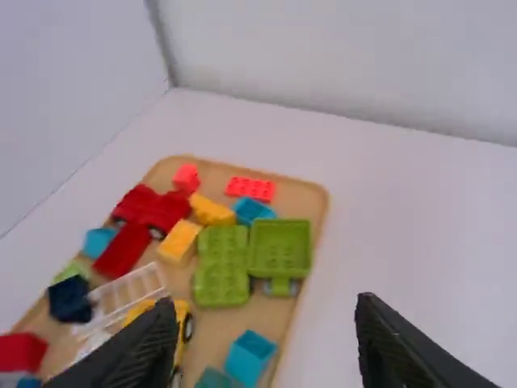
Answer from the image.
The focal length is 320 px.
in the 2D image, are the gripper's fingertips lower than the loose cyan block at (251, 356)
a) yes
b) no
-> b)
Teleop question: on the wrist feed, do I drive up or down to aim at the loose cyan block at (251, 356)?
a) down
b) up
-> a)
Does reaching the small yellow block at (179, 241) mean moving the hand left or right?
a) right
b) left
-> b)
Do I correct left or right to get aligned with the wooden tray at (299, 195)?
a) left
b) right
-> b)
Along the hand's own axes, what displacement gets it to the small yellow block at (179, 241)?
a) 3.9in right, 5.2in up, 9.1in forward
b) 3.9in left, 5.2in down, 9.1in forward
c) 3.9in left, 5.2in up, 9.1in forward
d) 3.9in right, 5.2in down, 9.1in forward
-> b)
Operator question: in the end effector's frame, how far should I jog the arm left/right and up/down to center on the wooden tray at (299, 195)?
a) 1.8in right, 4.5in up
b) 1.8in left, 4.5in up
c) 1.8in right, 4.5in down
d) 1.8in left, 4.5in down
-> c)
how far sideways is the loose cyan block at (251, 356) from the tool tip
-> 0.5in left
